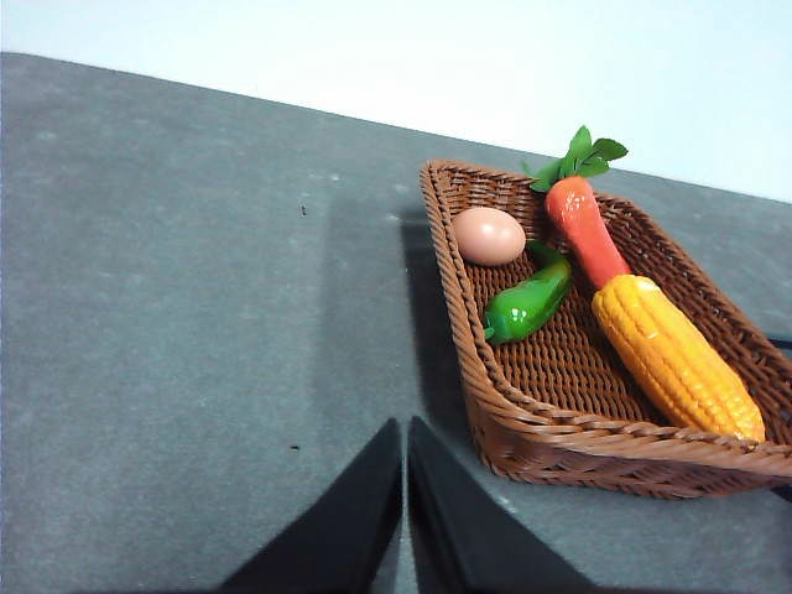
Prompt: Measure the gap from the fingertips to the basket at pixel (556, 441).
1. 213 millimeters
2. 117 millimeters
Response: 2. 117 millimeters

Prompt: Hey, is the corn within 300 millimeters of your fingertips right now?
1. Yes
2. No
Response: 1. Yes

Prompt: How far do the fingertips need to slide left or right to match up with the carrot?
1. right 137 millimeters
2. left 137 millimeters
Response: 1. right 137 millimeters

Prompt: left or right of the jaws: the green pepper
1. right
2. left
Response: 1. right

Prompt: Would the gripper still be short of the carrot after advancing 100 millimeters in the direction it points?
1. No
2. Yes
Response: 2. Yes

Prompt: Determine if the end effector, advanced 100 millimeters along its pointing direction, would still be short of the green pepper.
1. Yes
2. No
Response: 1. Yes

